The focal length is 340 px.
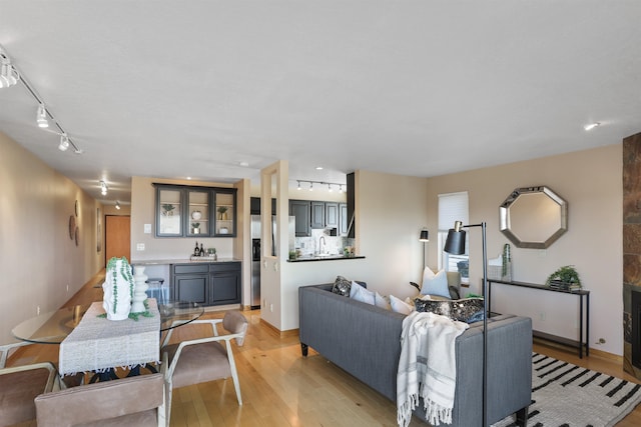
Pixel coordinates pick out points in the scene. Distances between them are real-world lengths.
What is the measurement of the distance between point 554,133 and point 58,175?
7.01m

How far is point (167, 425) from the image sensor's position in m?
2.13

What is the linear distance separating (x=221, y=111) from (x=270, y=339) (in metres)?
3.02

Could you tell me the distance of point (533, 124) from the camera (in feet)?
10.0

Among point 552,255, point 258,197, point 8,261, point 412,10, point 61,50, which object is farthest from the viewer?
point 258,197

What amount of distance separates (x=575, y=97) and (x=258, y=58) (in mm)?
2234

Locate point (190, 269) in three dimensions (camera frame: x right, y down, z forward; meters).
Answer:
(-2.25, 0.97, 5.90)

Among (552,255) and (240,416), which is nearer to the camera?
(240,416)

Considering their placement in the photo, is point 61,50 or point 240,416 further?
point 240,416

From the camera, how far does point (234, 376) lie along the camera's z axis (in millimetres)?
2730

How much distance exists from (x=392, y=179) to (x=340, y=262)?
1822 mm

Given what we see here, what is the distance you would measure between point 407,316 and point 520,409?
1.05 m

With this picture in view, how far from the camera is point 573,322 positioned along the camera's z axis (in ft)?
13.5

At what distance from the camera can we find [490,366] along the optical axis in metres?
2.26

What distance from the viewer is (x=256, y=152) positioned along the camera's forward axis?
4.14 m

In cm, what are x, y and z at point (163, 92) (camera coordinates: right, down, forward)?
(-108, -83, 234)

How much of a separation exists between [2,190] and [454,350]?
4393 mm

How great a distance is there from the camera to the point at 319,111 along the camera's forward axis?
8.96ft

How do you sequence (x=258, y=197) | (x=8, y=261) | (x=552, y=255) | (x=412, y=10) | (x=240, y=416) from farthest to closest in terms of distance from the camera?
(x=258, y=197) → (x=552, y=255) → (x=8, y=261) → (x=240, y=416) → (x=412, y=10)

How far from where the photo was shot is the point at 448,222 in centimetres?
586

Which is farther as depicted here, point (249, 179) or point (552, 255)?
point (249, 179)

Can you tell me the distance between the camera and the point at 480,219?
5.27m

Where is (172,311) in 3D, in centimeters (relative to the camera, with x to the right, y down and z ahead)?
(-126, 84, 290)
